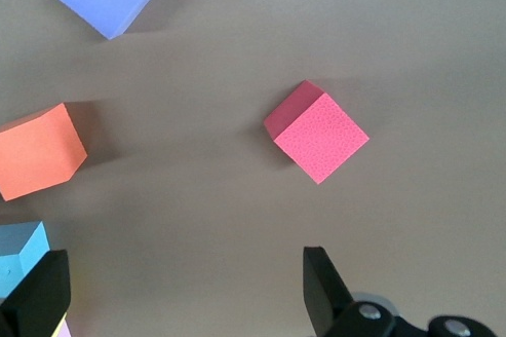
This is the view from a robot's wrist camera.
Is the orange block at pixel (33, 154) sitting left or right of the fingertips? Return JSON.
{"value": "left"}
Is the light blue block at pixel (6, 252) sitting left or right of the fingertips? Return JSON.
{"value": "left"}
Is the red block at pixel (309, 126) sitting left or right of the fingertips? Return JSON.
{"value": "right"}
